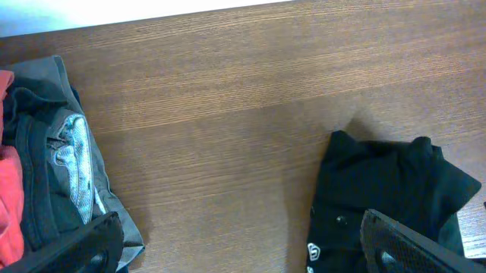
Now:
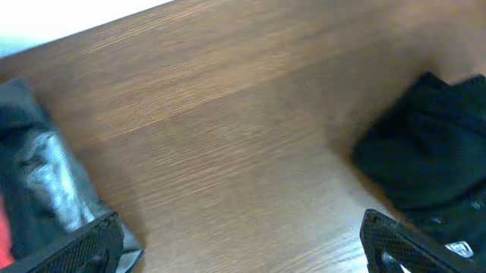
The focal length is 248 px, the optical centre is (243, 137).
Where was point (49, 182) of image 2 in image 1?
[70, 162]
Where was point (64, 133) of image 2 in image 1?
[89, 117]
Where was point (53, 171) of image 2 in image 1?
[76, 152]
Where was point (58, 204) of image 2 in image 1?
[74, 185]
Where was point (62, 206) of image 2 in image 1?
[78, 188]
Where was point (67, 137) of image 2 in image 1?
[91, 122]
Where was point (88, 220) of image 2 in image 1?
[99, 207]
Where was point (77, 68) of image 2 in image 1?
[115, 56]
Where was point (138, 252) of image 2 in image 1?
[140, 247]
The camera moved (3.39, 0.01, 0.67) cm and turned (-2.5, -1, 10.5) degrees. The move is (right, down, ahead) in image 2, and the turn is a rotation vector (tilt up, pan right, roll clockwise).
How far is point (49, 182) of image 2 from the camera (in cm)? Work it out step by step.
In image 1: (70, 162)
Lens distortion: small
Without the rotation = (70, 162) rotated by (2.5, 1, -10.5) degrees = (84, 181)
Parallax in x = 84 - 49 = 35 px
Pixels from centre = 84 - 243 = -159 px
Depth = (focal length * move right - pixels from centre * move ahead) / parallax = (248 * 3.39 - (-159) * 0.67) / 35 = (840.72 - (-106.53)) / 35 = 947.25 / 35 = 27.1 cm
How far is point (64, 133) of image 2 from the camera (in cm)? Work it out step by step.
In image 1: (89, 117)
Lens distortion: small
Without the rotation = (89, 117) rotated by (2.5, 1, -10.5) degrees = (93, 134)
Parallax in x = 93 - 64 = 29 px
Pixels from centre = 93 - 243 = -150 px
Depth = (focal length * move right - pixels from centre * move ahead) / parallax = (248 * 3.39 - (-150) * 0.67) / 29 = (840.72 - (-100.5)) / 29 = 941.22 / 29 = 32.5 cm
